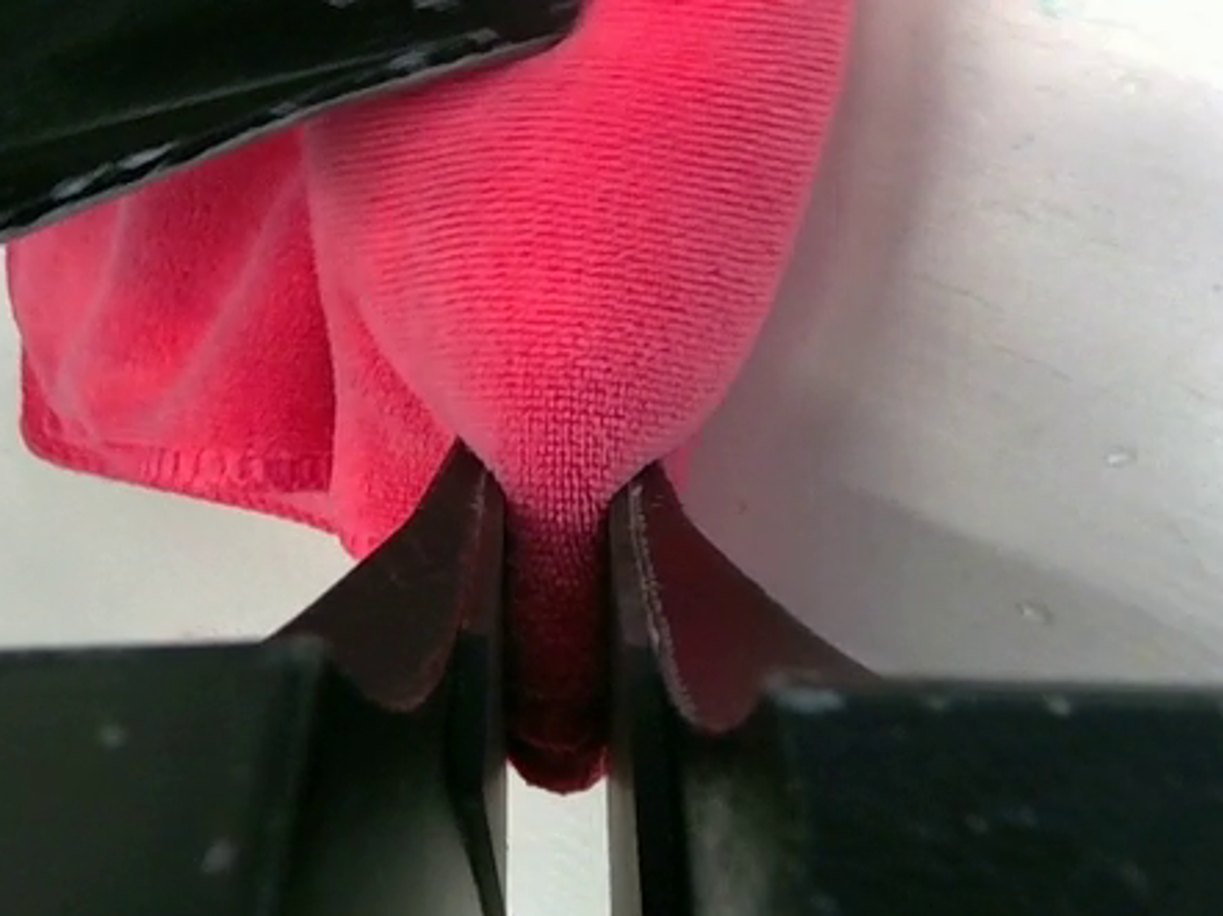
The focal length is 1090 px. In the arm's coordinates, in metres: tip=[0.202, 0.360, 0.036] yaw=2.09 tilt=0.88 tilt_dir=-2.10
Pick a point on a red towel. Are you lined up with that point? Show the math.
Red towel: pixel (527, 261)
Spot straight below the gripper: (644, 426)
Error right in the picture ≈ 0.010 m (as if seen from straight overhead; perspective puts the point's pixel left of the landing spot)
Error up in the picture ≈ 0.030 m
Picture right, in the arm's axes = (cos(yaw), sin(yaw)) = (cos(2.09), sin(2.09)) = (-0.496, 0.868)
Picture up, in the arm's axes = (-sin(yaw), cos(yaw)) = (-0.868, -0.496)
Move = error right · picture right + error up · picture up = 0.010 · (-0.496, 0.868) + 0.030 · (-0.868, -0.496) = (-0.031, -0.006) m
Goal = tip + move = (0.202, 0.360) + (-0.031, -0.006) = (0.171, 0.354) m
Distance to move = √((-0.031)² + (-0.006)²) = 0.032 m
Lined up (within 0.02 m)? 0.032 ≥ 0.02, so no
